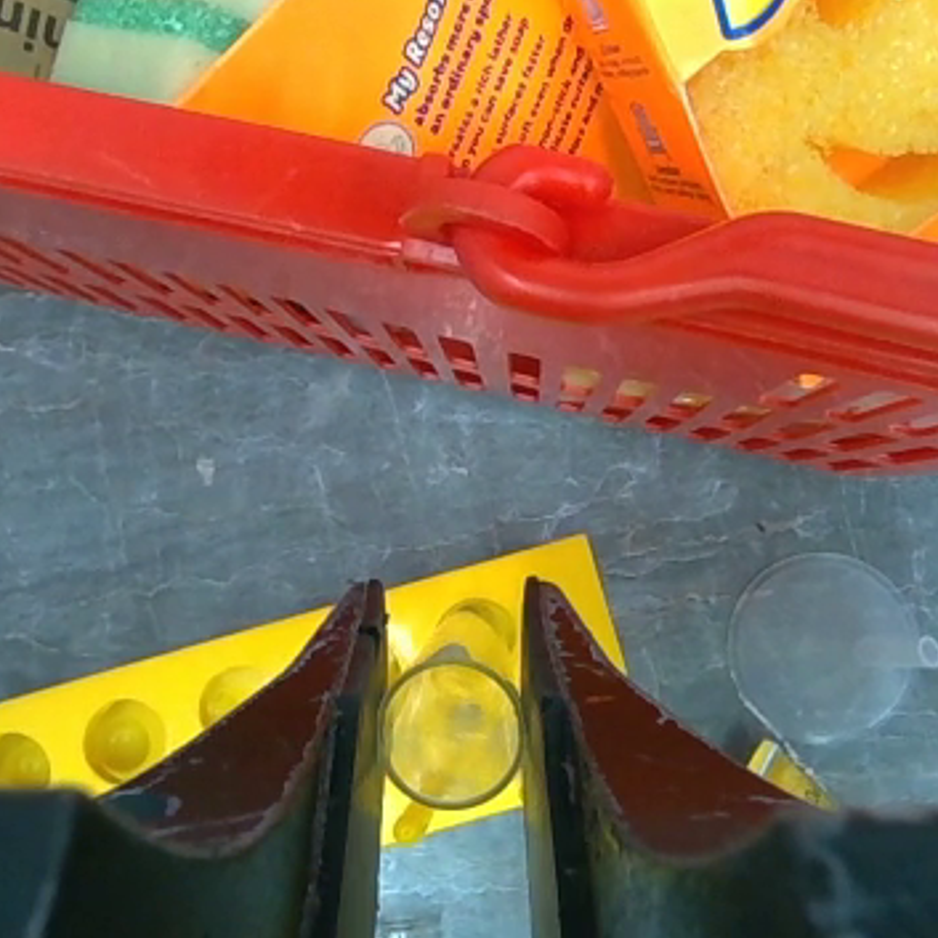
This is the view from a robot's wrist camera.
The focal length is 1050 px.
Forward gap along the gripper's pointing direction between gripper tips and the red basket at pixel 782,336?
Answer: It's 1.7 cm.
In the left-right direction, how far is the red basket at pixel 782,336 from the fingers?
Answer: Estimate: 4.1 cm to the right.
